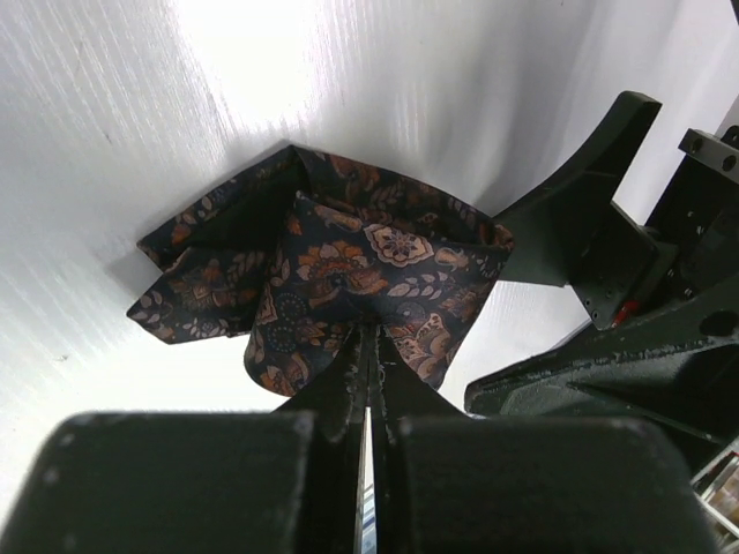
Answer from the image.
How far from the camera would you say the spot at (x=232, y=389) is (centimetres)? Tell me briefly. 19.9cm.
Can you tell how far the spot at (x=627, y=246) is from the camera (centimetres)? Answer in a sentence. Its depth is about 22.0cm.
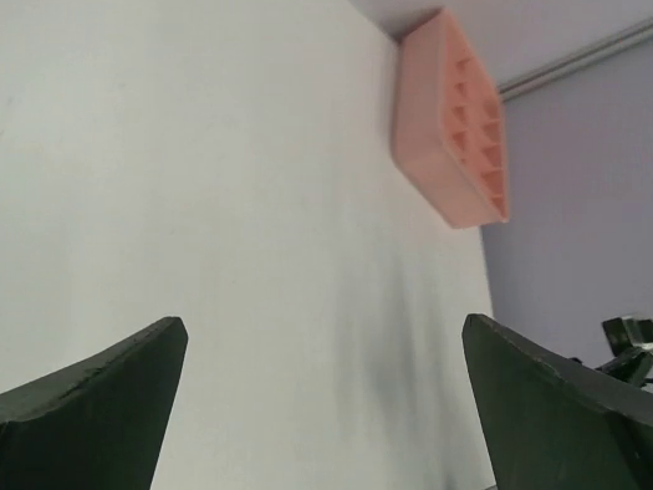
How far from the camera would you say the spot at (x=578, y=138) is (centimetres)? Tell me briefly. 91.8cm.
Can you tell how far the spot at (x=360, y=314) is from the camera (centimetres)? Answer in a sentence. Its depth is about 53.2cm.
